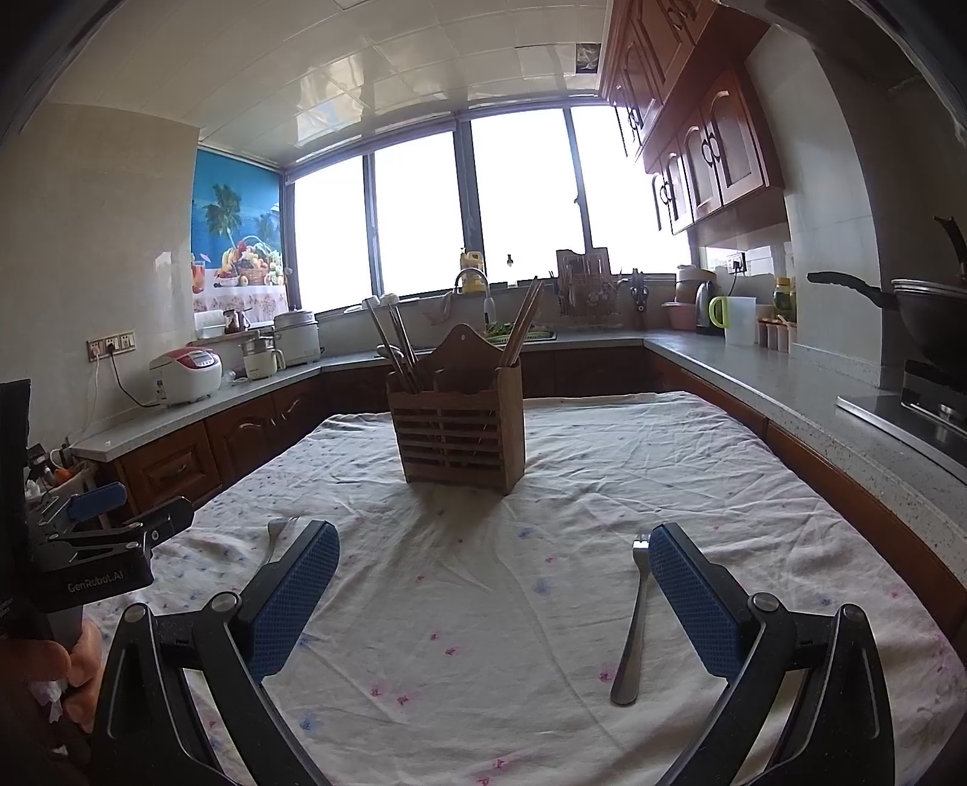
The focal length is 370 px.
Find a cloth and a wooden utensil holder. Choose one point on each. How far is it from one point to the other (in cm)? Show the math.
Cloth: pixel (458, 650), depth ≈ 20.4 cm
Wooden utensil holder: pixel (451, 438), depth ≈ 41.9 cm
Gap across the image ≈ 12.7 cm
Depth gap = 41.9 - 20.4 = 21.5 cm
Straight-line distance = √(gap across the image² + depth gap²) = √(12.7² + 21.5²) = 25.0 cm
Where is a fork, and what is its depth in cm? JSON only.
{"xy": [629, 670], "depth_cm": 16.9}
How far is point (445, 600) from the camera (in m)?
0.252
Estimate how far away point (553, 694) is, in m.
0.163
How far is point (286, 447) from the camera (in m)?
1.380
